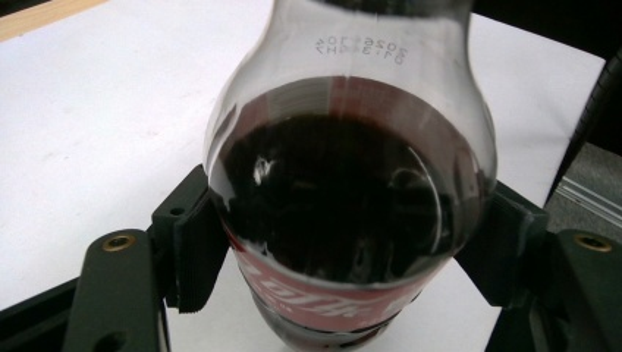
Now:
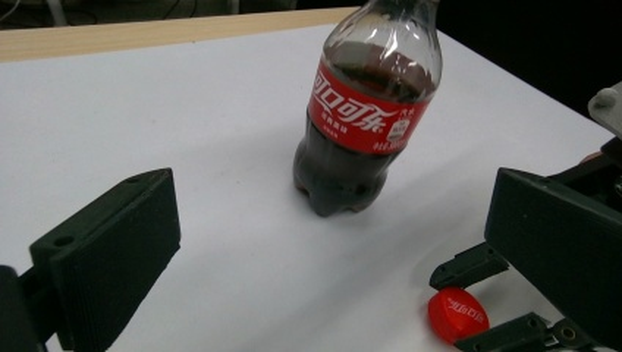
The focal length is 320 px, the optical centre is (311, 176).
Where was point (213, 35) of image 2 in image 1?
[45, 23]
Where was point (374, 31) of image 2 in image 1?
out of view
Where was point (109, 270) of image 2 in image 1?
on the gripper
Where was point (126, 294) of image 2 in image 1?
on the gripper
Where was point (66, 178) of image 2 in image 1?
out of view
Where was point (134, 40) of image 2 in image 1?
out of view
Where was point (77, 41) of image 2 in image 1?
out of view
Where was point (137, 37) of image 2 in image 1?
out of view
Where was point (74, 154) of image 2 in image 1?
out of view
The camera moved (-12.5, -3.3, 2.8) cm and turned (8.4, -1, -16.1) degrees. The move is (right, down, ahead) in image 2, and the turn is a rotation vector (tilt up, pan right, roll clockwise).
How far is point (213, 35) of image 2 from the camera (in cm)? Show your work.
Match in image 1: (45, 23)
Lens distortion: small
Corrected for the turn = (45, 23) rotated by (-8.4, 1, 16.1) degrees = (114, 18)
Shift in x = 114 - 213 = -99 px
Pixels from centre = 114 - 311 = -197 px
Depth = (focal length · move right - pixels from centre · move ahead) / shift = (320 · (-12.5) - (-197) · 2.8) / (-99) = (-4000 - (-551.6)) / (-99) = -3448.4 / (-99) = 34.8 cm
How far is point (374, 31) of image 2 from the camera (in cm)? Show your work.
Match in image 1: out of view, so can't triangulate
Depth by eye ≈ 15.2 cm
